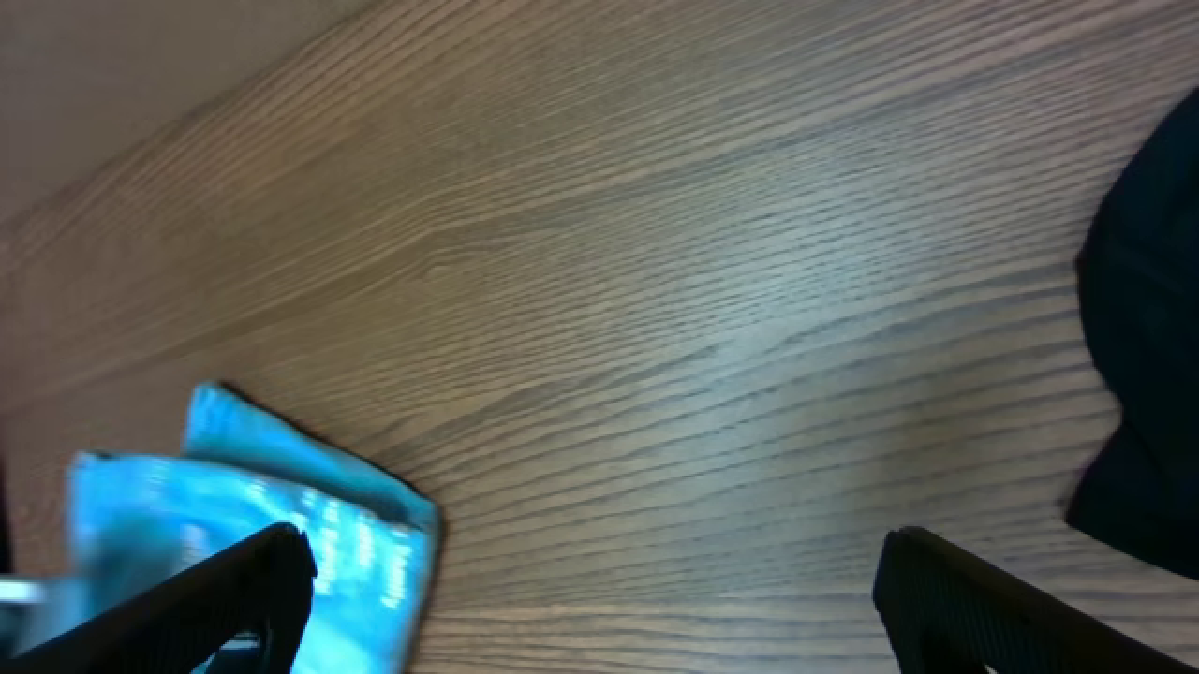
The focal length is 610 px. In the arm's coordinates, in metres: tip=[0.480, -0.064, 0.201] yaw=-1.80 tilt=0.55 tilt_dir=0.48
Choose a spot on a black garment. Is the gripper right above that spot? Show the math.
Black garment: pixel (1134, 506)
Going straight down, the gripper lands at: (760, 401)
Error right in the image ≈ 0.141 m
Error up in the image ≈ -0.032 m
Image right, in the arm's axes = (cos(yaw), sin(yaw)) = (cos(-1.80), sin(-1.80)) = (-0.227, -0.974)
Image up, in the arm's axes = (-sin(yaw), cos(yaw)) = (0.974, -0.227)
Move = error right × image right + error up × image up = 0.141 × (-0.227, -0.974) + (-0.032) × (0.974, -0.227) = (-0.063, -0.130) m
New position = tip + move = (0.480, -0.064) + (-0.063, -0.130) = (0.417, -0.194) m
Distance to move = √((-0.063)² + (-0.130)²) = 0.144 m
Lined up (within 0.02 m)? 0.144 ≥ 0.02, so no
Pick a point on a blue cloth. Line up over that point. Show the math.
Blue cloth: pixel (265, 483)
Going straight down, the gripper lands at: (760, 401)
Error right in the image ≈ -0.310 m
Error up in the image ≈ -0.069 m
Image right, in the arm's axes = (cos(yaw), sin(yaw)) = (cos(-1.80), sin(-1.80)) = (-0.227, -0.974)
Image up, in the arm's axes = (-sin(yaw), cos(yaw)) = (0.974, -0.227)
Move = error right × image right + error up × image up = -0.310 × (-0.227, -0.974) + (-0.069) × (0.974, -0.227) = (0.003, 0.318) m
New position = tip + move = (0.480, -0.064) + (0.003, 0.318) = (0.483, 0.254) m
Distance to move = √(0.003² + 0.318²) = 0.318 m
Lined up before the move (within 0.02 m)? 0.318 ≥ 0.02, so no
